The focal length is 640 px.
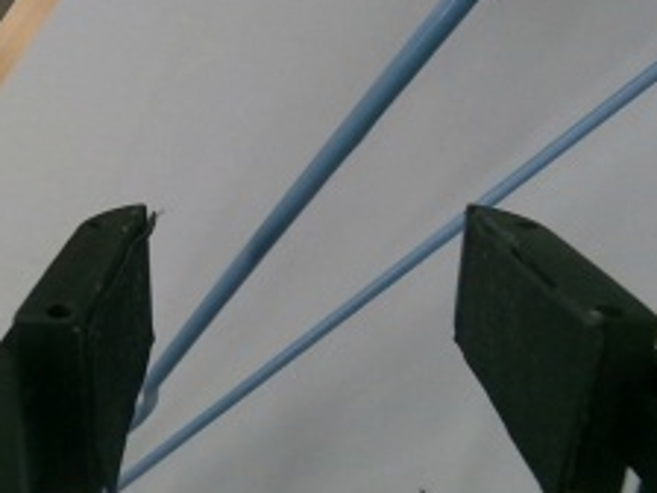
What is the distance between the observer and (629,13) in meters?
0.244

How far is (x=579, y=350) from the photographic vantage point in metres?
0.077

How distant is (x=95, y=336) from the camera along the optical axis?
72 millimetres

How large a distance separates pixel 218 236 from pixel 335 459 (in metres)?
0.105

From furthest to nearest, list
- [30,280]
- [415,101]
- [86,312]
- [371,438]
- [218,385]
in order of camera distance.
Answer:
[30,280]
[415,101]
[218,385]
[371,438]
[86,312]

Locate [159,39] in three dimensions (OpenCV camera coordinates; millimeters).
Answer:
(-95, -117, 344)

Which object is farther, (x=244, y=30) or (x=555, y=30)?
(x=244, y=30)

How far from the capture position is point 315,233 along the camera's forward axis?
0.253 m

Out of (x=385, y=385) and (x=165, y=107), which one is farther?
(x=165, y=107)

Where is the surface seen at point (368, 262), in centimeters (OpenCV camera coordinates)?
(1.3, 0.6, 24.0)

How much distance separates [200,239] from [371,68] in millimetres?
105

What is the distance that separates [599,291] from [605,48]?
0.190 meters

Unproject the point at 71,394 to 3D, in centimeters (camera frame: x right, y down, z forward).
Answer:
(-3.0, 1.7, 7.1)

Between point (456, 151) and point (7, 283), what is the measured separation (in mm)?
227

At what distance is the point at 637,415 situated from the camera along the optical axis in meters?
0.078

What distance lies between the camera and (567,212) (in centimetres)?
22.1

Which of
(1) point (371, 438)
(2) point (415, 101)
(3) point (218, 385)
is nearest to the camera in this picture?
(1) point (371, 438)

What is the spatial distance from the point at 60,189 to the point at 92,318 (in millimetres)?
279

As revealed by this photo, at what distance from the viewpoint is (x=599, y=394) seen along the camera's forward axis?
7.7 centimetres

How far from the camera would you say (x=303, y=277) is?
24.7 centimetres

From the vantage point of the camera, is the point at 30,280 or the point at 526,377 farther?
the point at 30,280

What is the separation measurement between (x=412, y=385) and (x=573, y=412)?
0.456 feet

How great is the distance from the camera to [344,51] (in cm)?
28.8
